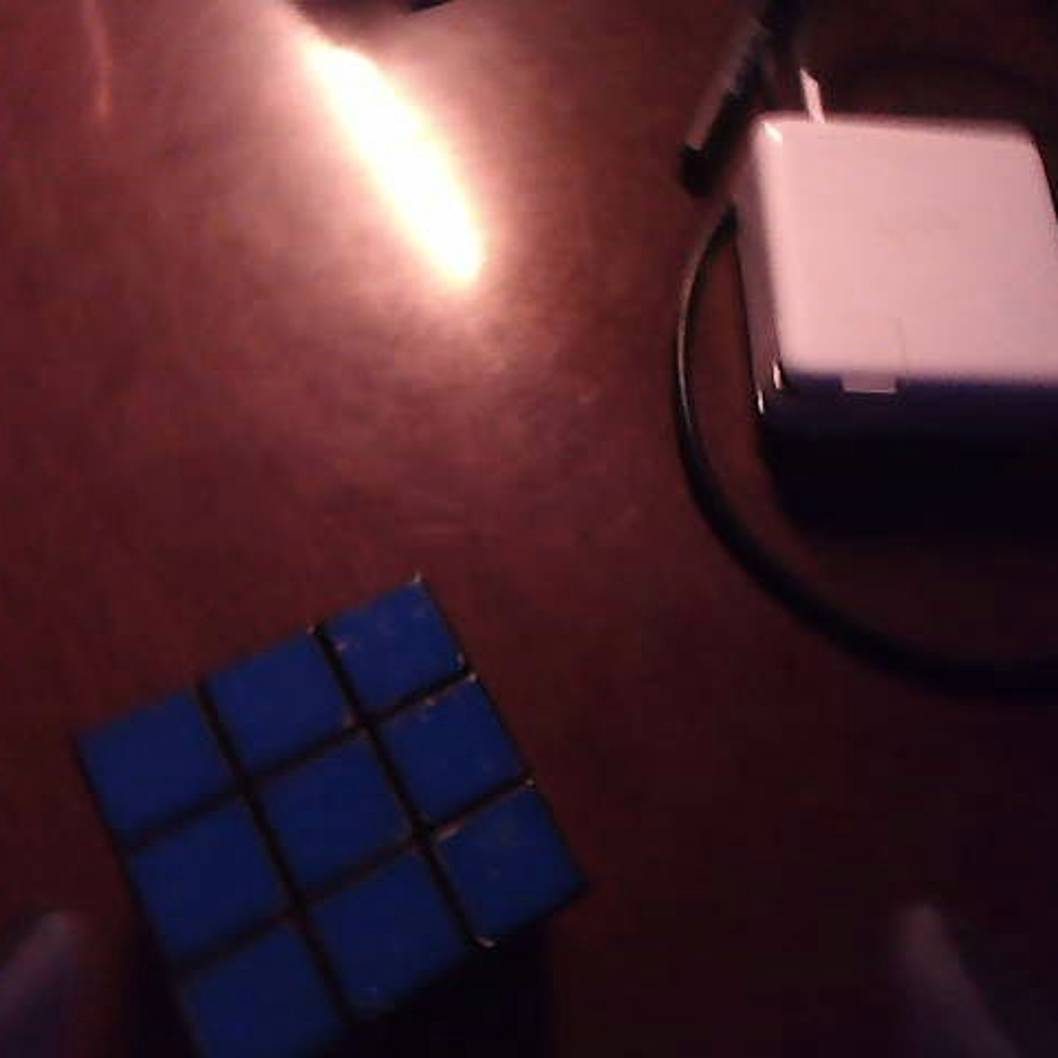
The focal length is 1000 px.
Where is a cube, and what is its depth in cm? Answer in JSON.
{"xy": [331, 818], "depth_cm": 14.7}
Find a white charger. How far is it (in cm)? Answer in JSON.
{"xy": [913, 252], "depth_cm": 24.8}
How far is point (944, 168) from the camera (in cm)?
26.0
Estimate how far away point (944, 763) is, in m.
0.229
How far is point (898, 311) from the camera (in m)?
0.241
